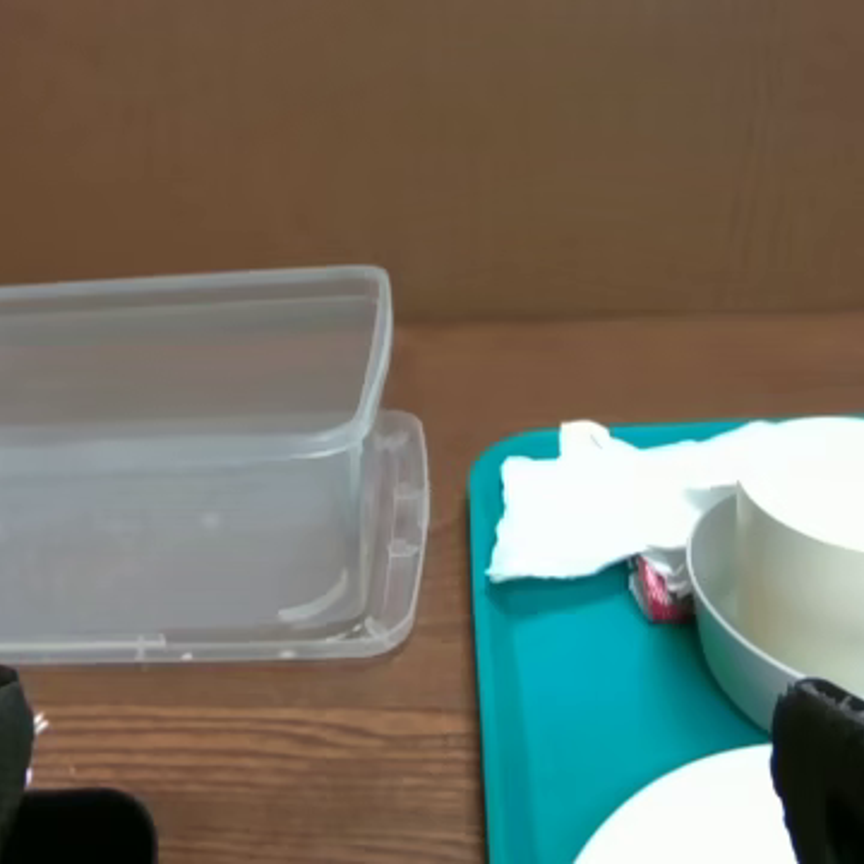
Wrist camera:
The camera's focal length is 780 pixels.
the tray at x=603, y=706 side relative to gripper (left/right):
right
forward gap from the gripper tips along the tool axis to the tray at x=603, y=706:
14.4 cm
